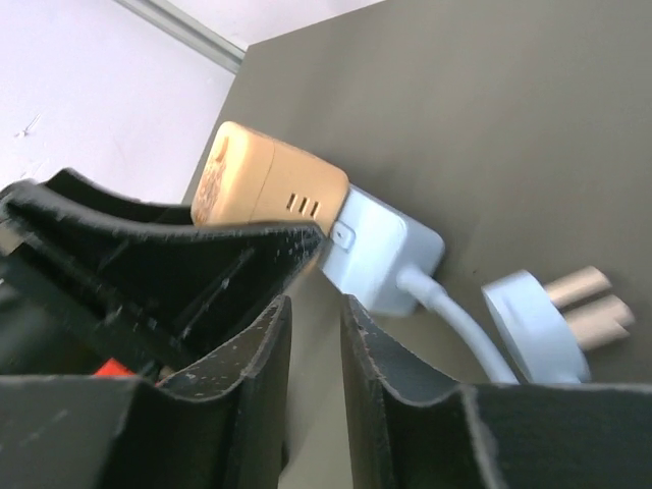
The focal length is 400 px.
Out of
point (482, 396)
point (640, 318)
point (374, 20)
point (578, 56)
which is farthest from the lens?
point (374, 20)

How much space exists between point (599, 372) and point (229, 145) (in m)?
0.163

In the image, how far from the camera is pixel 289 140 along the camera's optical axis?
1.147 ft

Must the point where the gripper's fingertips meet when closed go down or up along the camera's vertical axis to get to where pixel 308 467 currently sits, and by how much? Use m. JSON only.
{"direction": "down", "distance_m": 0.096}

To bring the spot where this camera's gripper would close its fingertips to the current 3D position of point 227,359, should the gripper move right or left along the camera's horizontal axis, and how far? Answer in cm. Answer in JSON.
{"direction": "left", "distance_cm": 1.8}

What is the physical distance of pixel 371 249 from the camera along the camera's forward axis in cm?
17.5

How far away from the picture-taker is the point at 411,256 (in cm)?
16.9

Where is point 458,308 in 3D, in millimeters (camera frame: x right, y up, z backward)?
(52, -24, -156)

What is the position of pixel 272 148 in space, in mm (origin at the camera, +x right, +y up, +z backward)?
(-23, 42, -169)

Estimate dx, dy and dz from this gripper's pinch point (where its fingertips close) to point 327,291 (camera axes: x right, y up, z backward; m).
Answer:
(0.005, -0.007, -0.094)

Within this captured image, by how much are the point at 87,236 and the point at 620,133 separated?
194 mm

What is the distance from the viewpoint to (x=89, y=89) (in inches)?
20.07

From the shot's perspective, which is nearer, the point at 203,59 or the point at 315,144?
the point at 315,144

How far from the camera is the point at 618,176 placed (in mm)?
139

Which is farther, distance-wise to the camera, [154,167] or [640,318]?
[154,167]

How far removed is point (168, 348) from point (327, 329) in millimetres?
102

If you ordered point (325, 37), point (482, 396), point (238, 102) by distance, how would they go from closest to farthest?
point (482, 396)
point (325, 37)
point (238, 102)

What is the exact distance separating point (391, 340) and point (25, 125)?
578 millimetres

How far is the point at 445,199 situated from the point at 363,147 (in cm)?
8.6

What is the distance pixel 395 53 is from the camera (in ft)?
0.878

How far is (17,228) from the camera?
0.123m

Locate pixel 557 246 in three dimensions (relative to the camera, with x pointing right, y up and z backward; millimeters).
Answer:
(86, 1, -148)

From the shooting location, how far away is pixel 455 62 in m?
0.220

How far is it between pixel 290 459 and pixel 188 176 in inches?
18.95

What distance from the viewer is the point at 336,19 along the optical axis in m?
0.353

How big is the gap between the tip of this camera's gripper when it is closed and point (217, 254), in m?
0.047

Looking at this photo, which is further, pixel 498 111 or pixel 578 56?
pixel 498 111
